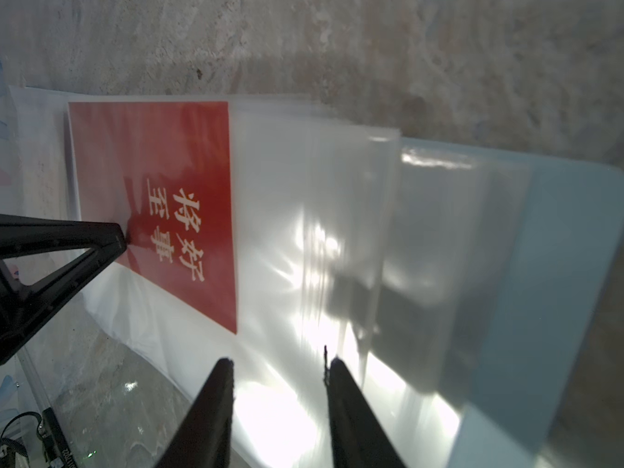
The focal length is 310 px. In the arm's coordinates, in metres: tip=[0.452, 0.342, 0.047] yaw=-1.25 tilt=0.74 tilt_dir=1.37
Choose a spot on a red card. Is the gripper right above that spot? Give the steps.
Red card: at (152, 156)
Where the gripper would land: (333, 336)
Error right in the image ~ -0.100 m
Error up in the image ~ 0.062 m
Image right, in the arm's axes = (cos(yaw), sin(yaw)) = (cos(-1.25), sin(-1.25)) = (0.315, -0.949)
Image up, in the arm's axes = (-sin(yaw), cos(yaw)) = (0.949, 0.315)
Move = error right * image right + error up * image up = -0.100 * (0.315, -0.949) + 0.062 * (0.949, 0.315) = (0.027, 0.114) m
New position = tip + move = (0.452, 0.342) + (0.027, 0.114) = (0.479, 0.456) m
Length of the move = sqrt(0.027**2 + 0.114**2) = 0.117 m
Lined up (within 0.02 m)? 0.117 >= 0.02, so no
